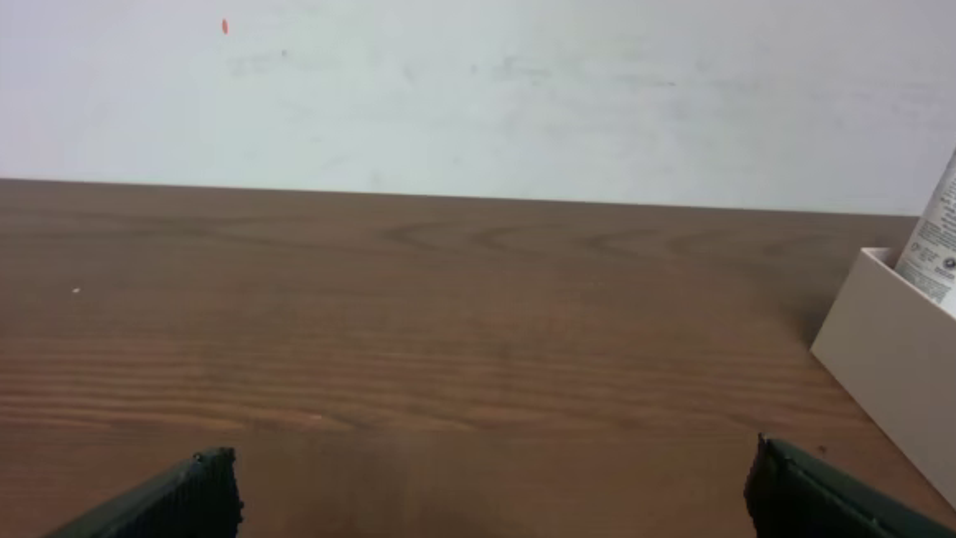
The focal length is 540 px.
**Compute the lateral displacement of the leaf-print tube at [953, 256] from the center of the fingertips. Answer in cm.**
27.6 to the right

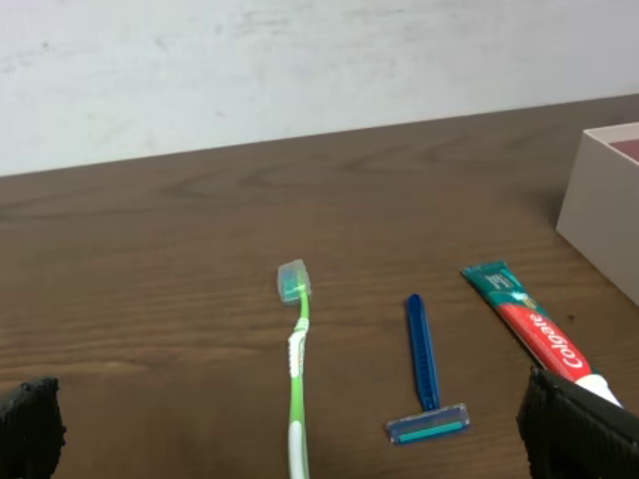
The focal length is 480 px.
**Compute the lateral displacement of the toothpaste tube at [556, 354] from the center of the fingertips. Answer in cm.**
16.1 to the right

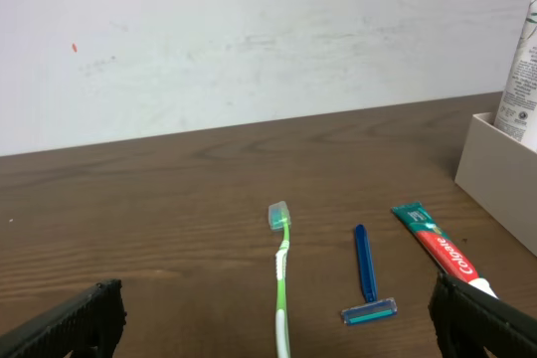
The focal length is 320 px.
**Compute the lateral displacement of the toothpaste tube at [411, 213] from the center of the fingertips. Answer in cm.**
15.3 to the right

